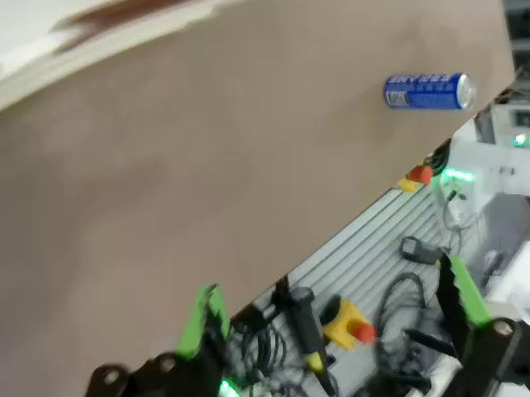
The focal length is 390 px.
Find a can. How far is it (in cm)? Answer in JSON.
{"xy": [451, 91], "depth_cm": 49.7}
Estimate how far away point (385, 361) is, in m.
0.882
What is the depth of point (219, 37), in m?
0.408
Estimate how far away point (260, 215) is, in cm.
47.1
